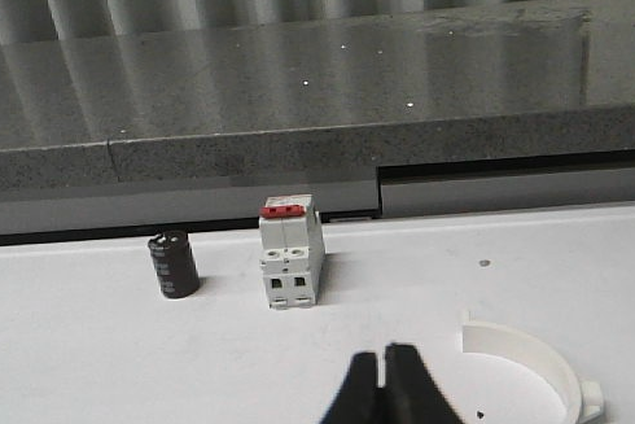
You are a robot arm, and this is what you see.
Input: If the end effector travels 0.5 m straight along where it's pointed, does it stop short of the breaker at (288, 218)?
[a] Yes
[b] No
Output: b
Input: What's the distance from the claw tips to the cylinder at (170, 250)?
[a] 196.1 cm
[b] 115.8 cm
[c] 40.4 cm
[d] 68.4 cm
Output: c
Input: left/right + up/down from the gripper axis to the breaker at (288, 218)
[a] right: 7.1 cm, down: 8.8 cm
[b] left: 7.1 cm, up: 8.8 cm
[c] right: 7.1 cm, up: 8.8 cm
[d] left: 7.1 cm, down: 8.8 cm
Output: d
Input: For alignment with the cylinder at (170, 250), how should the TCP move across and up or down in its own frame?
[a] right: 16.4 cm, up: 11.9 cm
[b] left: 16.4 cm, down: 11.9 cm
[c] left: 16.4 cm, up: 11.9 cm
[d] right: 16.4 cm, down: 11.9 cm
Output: b
